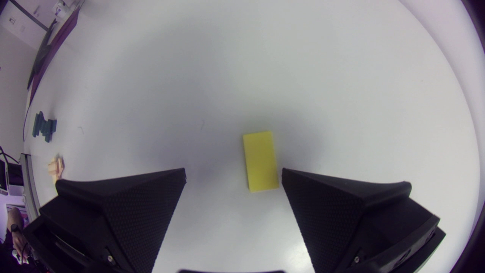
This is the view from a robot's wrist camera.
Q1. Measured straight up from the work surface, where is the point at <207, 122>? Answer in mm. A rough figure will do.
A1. 0 millimetres

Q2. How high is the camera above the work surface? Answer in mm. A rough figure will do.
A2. 129 millimetres

